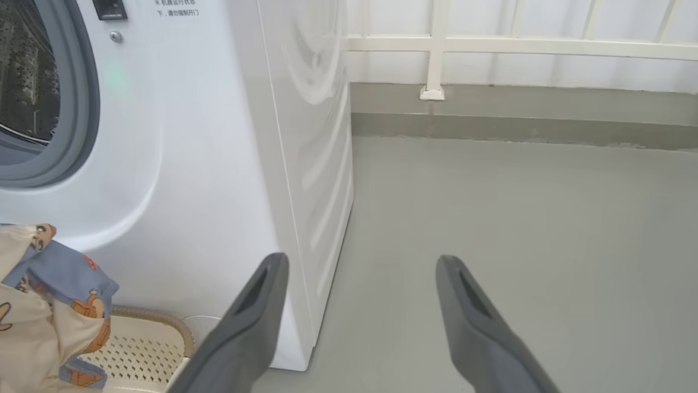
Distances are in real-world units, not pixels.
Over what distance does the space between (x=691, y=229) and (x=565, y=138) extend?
0.33 m

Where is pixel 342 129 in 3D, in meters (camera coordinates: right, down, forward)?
(-0.009, -0.104, 0.587)

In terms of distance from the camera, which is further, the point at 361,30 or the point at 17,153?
the point at 361,30

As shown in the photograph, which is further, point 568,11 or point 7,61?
point 568,11

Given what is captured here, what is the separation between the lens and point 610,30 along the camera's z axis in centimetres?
88.9

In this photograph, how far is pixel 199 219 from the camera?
0.33 metres

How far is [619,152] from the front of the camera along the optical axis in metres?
0.85

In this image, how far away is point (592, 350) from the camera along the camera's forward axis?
0.47 m

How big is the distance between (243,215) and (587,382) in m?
0.45

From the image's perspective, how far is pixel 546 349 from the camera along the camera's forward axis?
481 millimetres

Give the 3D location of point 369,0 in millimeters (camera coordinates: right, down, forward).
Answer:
(50, -473, 901)

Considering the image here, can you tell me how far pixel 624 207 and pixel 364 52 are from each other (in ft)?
2.33

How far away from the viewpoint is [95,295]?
0.32 m

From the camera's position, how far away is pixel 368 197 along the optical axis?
2.532 feet

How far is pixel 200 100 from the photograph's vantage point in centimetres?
25.8

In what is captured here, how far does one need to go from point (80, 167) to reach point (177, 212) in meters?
0.11

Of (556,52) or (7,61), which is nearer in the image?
(7,61)

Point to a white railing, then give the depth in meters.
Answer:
(549,44), 0.884 meters
